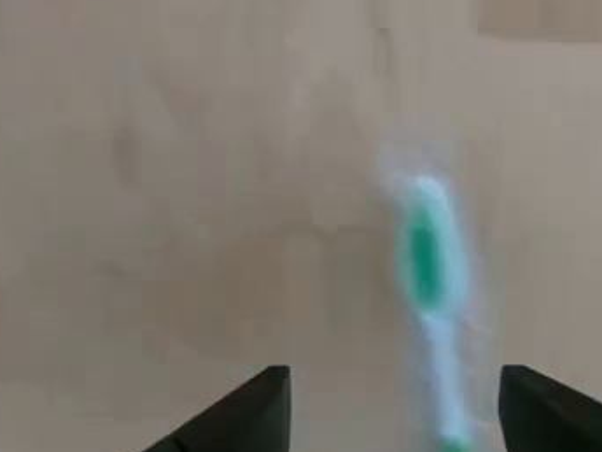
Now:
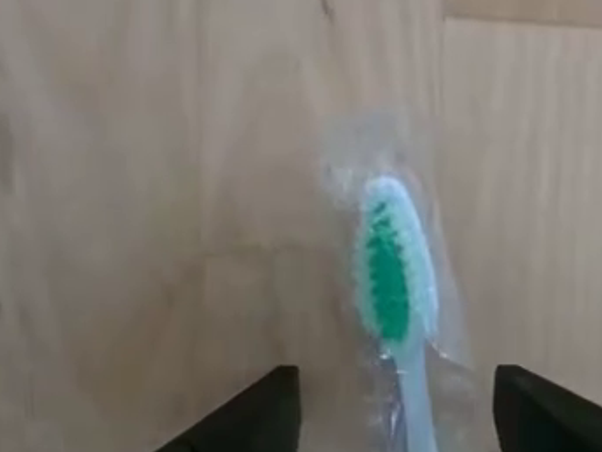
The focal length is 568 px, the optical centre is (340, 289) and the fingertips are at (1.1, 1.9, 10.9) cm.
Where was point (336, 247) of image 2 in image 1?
[386, 231]
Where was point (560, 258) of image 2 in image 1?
[563, 233]
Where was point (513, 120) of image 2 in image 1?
[531, 122]
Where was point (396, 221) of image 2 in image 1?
[434, 218]
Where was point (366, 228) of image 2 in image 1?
[410, 222]
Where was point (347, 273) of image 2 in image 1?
[394, 253]
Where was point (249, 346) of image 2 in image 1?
[317, 306]
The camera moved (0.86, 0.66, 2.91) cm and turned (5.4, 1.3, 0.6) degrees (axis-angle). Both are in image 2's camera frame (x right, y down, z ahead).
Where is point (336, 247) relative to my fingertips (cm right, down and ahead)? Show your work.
In image 1: (386, 231)
Lens distortion: small
Corrected for the turn = (386, 231) rotated by (-5.4, -1.3, -0.6) degrees = (373, 284)
Parallax in x = 373 − 336 = 37 px
Pixels from centre = 373 − 340 = 33 px
Depth = (focal length × move right − pixels from centre × move ahead) ÷ parallax = (568 × 0.86 − 33 × 2.91) ÷ 37 = (488.48 − 96.03) ÷ 37 = 392.45 ÷ 37 = 10.6 cm
Right of the camera = (x − centre x) × depth ÷ focal length = (336 − 340) × 10.6 ÷ 568 = -0.1 cm
Down from the camera = (y − centre y) × depth ÷ focal length = (247 − 289) × 10.6 ÷ 568 = -0.8 cm
From the fingertips = (right, down, depth) − fingertips = (-0.1, -0.8, 10.6) − (1.1, 1.9, 10.9) = (-1.2, -2.7, -0.3) cm
Would the fingertips close on that exact spot? no
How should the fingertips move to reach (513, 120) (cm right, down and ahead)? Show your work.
In image 1: (531, 122)
Lens distortion: small
Corrected for the turn = (531, 122) rotated by (-5.4, -1.3, -0.6) degrees = (511, 178)
Parallax in y = 178 − 120 = 58 px
Pixels from centre = 178 − 289 = -111 px
Depth = (focal length × move down − pixels from centre × move ahead) ÷ parallax = (568 × 0.66 − (-111) × 2.91) ÷ 58 = (374.88 − (-323.01)) ÷ 58 = 697.89 ÷ 58 = 12.0 cm
Right of the camera = (x − centre x) × depth ÷ focal length = (513 − 340) × 12.0 ÷ 568 = 3.7 cm
Down from the camera = (y − centre y) × depth ÷ focal length = (120 − 289) × 12.0 ÷ 568 = -3.6 cm
From the fingertips = (right, down, depth) − fingertips = (3.7, -3.6, 12.0) − (1.1, 1.9, 10.9) = (2.6, -5.5, 1.1) cm
Would the fingertips close on that exact spot? no
